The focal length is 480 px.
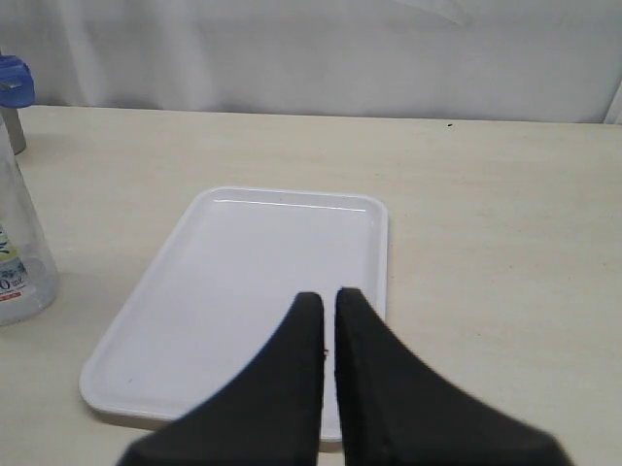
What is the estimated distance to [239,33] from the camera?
668 millimetres

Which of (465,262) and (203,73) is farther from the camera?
(203,73)

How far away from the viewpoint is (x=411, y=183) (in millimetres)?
548

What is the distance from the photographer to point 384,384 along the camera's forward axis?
7.2 cm

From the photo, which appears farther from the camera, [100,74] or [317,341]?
[100,74]

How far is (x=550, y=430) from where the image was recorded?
0.302 meters

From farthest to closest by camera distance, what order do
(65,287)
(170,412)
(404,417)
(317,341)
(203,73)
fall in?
1. (203,73)
2. (65,287)
3. (170,412)
4. (317,341)
5. (404,417)

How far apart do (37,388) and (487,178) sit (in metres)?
0.477

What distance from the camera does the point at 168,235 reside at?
0.475 m

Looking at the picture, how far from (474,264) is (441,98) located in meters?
0.325

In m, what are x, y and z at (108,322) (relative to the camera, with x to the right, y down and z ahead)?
(-0.160, 0.086, 0.384)

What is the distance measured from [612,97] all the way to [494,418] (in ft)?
2.342

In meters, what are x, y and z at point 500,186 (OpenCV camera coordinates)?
(0.212, -0.031, 0.536)

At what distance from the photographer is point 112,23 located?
26.94 inches

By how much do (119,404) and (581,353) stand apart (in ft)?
1.062

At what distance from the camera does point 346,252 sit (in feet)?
1.462

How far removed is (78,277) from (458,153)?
44.8 cm

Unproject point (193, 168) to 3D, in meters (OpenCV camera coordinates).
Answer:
(-0.142, -0.056, 0.586)

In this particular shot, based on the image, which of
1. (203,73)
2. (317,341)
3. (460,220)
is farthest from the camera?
(203,73)

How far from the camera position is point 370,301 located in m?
0.391

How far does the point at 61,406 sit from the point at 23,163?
39.2 cm

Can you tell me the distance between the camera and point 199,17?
2.175ft

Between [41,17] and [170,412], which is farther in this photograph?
[41,17]
